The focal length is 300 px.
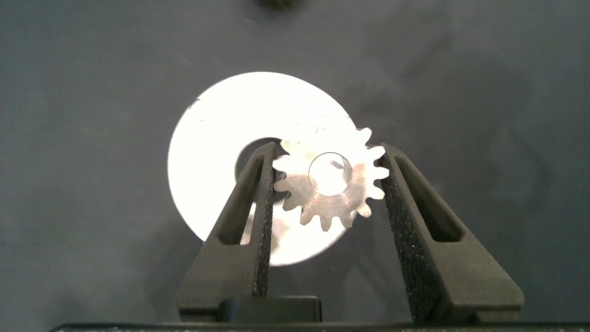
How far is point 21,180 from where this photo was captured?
222mm

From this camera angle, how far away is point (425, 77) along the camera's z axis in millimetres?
216

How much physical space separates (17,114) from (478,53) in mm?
340

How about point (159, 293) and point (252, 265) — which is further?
point (159, 293)

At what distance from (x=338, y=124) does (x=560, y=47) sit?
21.9cm

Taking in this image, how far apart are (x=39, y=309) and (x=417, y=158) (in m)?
0.31

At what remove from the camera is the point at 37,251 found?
226mm

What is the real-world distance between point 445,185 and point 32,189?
0.31 meters

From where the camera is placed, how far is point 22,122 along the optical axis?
219mm

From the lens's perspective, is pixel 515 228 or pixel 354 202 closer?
pixel 354 202

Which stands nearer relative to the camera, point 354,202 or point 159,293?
point 354,202

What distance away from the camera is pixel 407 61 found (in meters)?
0.21

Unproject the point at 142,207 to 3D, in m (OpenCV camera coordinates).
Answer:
(-0.117, 0.030, 0.223)

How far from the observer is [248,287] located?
66 millimetres

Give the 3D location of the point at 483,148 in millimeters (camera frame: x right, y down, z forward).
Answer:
(136, -14, 220)

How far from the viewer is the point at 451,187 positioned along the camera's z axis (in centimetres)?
22.2

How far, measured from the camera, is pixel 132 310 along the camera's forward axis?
23.0cm
